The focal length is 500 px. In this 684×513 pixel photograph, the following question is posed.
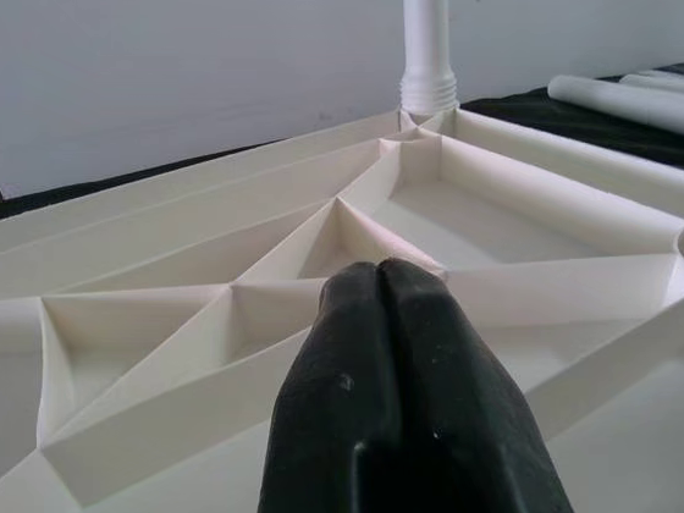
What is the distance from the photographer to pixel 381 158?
37.1 cm

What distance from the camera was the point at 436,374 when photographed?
61 millimetres

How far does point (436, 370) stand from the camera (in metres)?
0.062

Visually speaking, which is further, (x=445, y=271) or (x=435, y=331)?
(x=445, y=271)

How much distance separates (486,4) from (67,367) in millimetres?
516

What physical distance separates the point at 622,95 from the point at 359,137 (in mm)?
282

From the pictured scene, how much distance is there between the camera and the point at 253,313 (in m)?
0.243

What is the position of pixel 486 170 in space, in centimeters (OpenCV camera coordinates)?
(10.5, -6.3, 36.1)

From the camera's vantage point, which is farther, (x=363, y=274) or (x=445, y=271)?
(x=445, y=271)

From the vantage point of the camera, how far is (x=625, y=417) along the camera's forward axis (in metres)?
0.191

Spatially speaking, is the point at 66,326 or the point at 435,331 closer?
the point at 435,331

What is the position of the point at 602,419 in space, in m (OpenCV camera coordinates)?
(0.101, 0.063, 0.190)

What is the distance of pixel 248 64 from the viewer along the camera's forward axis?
0.488 metres

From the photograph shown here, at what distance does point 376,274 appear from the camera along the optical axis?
9.0cm

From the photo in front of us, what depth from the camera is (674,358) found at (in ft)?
0.689

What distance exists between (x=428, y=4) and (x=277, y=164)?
0.165 metres

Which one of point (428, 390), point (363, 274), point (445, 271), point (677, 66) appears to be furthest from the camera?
point (677, 66)

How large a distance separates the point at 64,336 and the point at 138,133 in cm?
29.9

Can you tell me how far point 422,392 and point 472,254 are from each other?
0.847 ft

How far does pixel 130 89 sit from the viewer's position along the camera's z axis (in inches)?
18.56

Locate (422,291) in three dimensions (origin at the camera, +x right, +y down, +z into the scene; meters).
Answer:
(0.012, 0.005, 0.077)

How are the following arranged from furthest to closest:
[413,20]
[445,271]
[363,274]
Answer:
[413,20] > [445,271] > [363,274]

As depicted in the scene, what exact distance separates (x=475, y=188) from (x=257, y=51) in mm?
262
